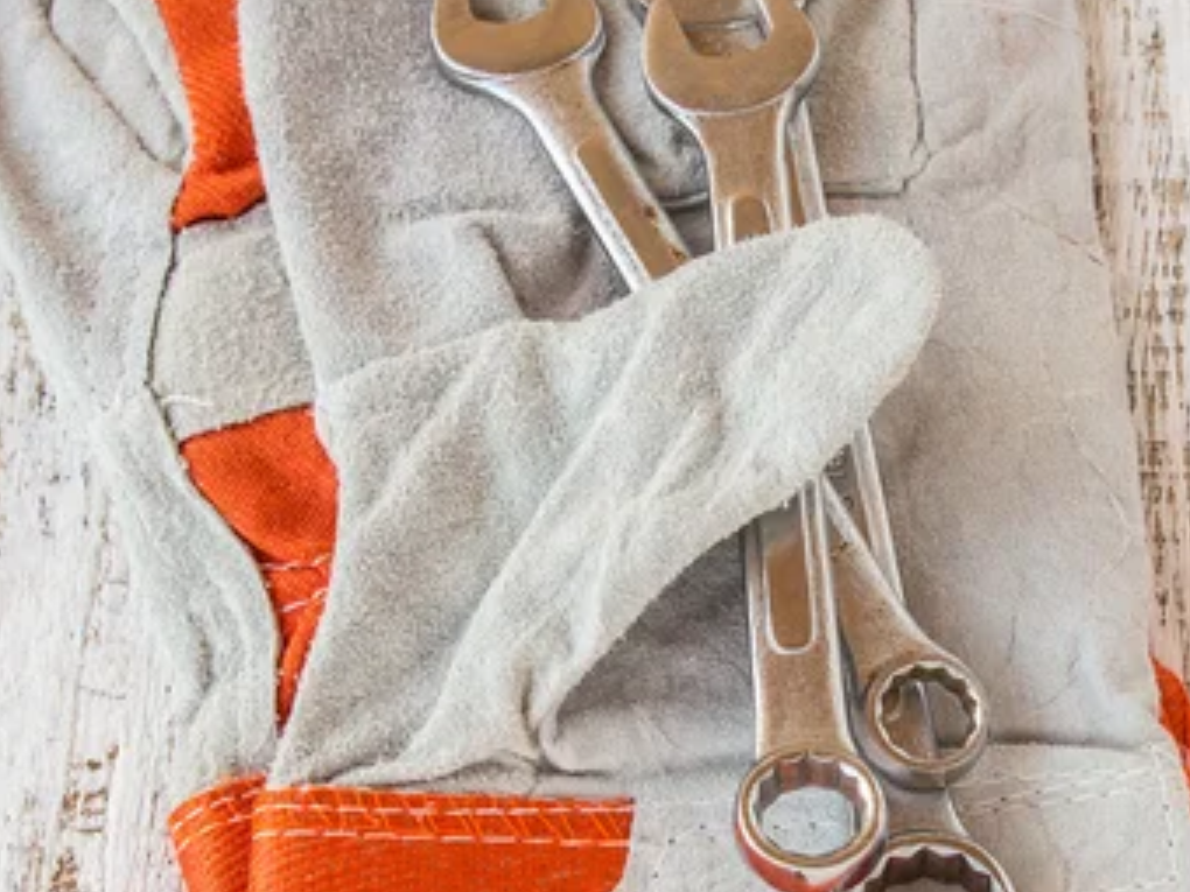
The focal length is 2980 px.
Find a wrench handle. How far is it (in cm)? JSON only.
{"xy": [600, 173], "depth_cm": 44.6}
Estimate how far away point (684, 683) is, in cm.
41.9
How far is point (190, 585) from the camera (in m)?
0.43
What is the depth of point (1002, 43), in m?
0.47
